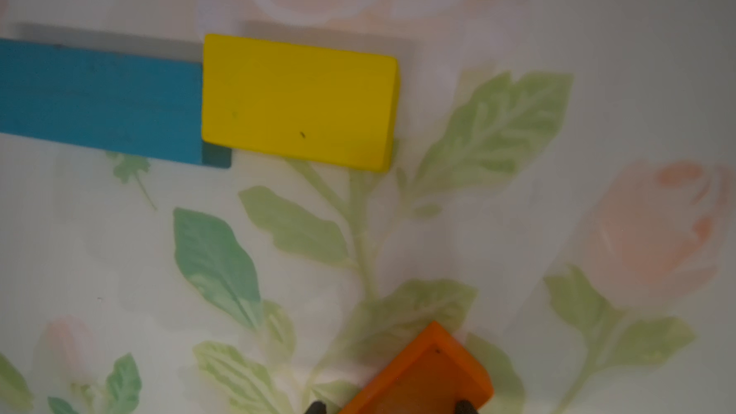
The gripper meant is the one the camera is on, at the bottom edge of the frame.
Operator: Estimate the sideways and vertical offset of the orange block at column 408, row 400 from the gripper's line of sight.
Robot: 0.5 centimetres right and 0.2 centimetres up
